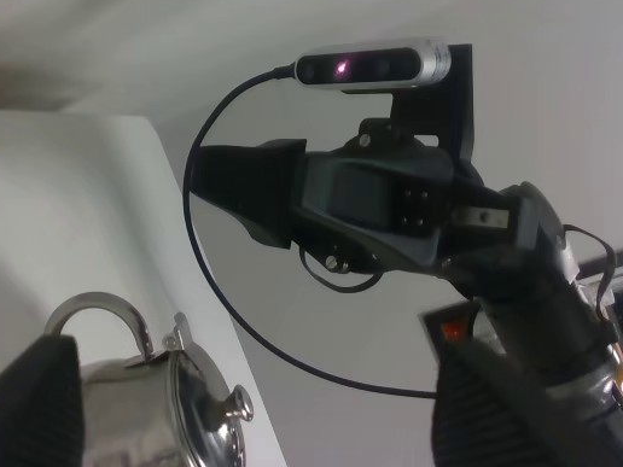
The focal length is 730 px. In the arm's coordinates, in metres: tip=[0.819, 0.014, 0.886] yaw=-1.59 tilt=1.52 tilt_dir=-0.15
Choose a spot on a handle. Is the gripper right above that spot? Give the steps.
Handle: at (135, 325)
Spot straight below the gripper: left of the image
Error right in the image ≈ 0.146 m
Error up in the image ≈ 0.213 m
Image right, in the arm's axes = (cos(yaw), sin(yaw)) = (cos(-1.59), sin(-1.59)) = (-0.019, -1.000)
Image up, in the arm's axes = (-sin(yaw), cos(yaw)) = (1.000, -0.019)
Move = error right × image right + error up × image up = 0.146 × (-0.019, -1.000) + 0.213 × (1.000, -0.019) = (0.210, -0.150) m
Target = tip + move = (0.819, 0.014) + (0.210, -0.150) = (1.029, -0.136) m
Length of the move = √(0.210² + (-0.150)²) = 0.258 m
Lined up (within 0.02 m)? 0.258 ≥ 0.02, so no
